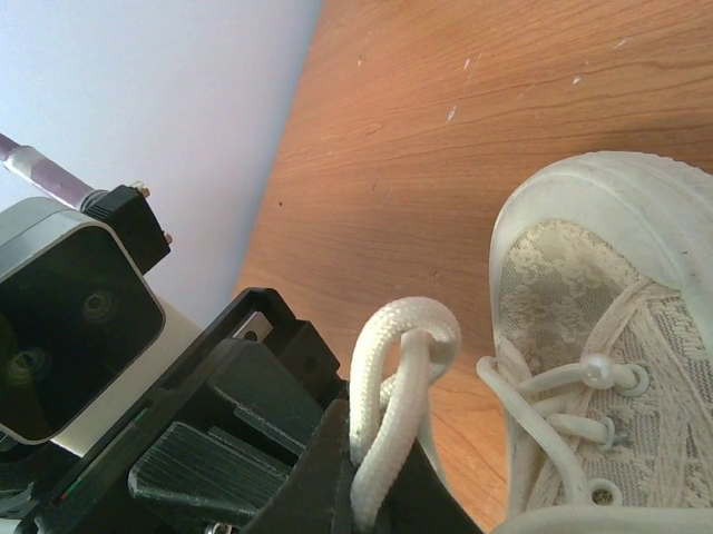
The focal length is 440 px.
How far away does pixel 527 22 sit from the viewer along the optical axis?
0.27 meters

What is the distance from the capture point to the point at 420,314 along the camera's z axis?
0.08 m

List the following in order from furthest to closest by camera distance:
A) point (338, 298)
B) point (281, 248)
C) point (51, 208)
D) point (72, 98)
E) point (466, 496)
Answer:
point (72, 98) → point (281, 248) → point (338, 298) → point (466, 496) → point (51, 208)

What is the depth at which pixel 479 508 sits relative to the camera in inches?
8.55

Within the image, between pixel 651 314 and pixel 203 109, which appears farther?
pixel 203 109

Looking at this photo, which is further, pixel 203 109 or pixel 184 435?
pixel 203 109

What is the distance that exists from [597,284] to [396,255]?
0.676ft

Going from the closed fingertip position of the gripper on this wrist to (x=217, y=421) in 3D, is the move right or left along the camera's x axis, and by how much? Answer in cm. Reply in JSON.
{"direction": "left", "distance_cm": 4.1}

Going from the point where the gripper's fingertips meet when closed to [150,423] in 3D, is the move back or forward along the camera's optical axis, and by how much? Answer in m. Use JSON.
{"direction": "forward", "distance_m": 0.023}

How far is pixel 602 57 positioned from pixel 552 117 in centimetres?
3.6

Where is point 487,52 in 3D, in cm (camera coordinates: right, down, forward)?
(9.1, -14.9, 30.1)

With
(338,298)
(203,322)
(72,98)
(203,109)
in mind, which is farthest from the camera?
(203,322)

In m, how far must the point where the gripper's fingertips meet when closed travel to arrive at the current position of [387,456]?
0.03

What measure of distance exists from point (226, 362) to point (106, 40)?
0.67 m

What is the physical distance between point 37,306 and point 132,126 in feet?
2.09

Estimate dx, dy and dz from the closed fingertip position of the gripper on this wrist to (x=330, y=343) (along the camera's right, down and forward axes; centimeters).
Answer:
(-2.5, 3.4, 29.2)

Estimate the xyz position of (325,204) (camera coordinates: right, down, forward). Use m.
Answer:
(-0.034, -0.067, 0.474)

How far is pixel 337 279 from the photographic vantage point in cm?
40.7

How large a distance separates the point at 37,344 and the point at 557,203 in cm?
15.1

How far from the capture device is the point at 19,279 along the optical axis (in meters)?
0.09

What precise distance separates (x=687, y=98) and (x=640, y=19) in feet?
0.18

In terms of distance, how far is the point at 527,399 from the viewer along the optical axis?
0.14 m

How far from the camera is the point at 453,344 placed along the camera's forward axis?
3.36 inches

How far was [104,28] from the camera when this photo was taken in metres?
0.60

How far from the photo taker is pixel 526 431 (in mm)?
135

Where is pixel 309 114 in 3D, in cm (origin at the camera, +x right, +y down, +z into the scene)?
(-6.6, -20.9, 59.8)

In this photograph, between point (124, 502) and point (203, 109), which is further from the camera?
point (203, 109)
